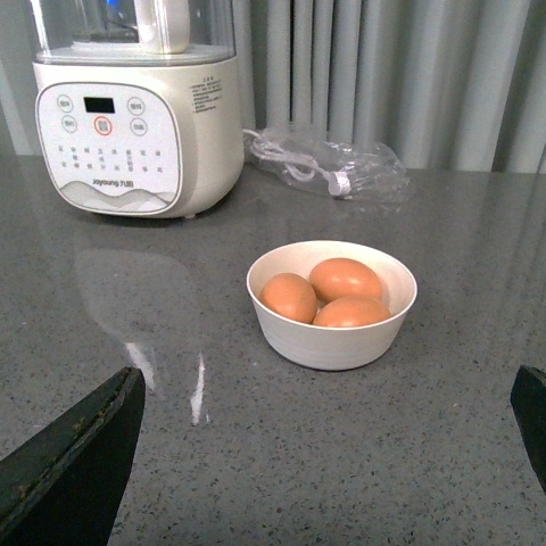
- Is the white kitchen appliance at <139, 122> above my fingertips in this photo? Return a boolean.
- true
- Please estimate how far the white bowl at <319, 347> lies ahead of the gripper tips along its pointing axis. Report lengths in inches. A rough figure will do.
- ~6 inches
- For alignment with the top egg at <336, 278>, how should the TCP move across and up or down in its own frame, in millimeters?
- right 31 millimeters; down 100 millimeters
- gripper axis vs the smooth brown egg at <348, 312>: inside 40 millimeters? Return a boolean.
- false
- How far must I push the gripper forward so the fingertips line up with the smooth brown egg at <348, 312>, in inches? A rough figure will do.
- ~7 inches
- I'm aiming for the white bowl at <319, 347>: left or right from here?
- right
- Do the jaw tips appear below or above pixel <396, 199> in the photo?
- below
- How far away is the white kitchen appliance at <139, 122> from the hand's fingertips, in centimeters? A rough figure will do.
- ~40 centimeters
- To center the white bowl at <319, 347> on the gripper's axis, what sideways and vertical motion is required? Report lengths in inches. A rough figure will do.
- right 1 inch and down 4 inches
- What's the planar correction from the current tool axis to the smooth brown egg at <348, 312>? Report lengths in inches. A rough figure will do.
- right 1 inch / down 4 inches
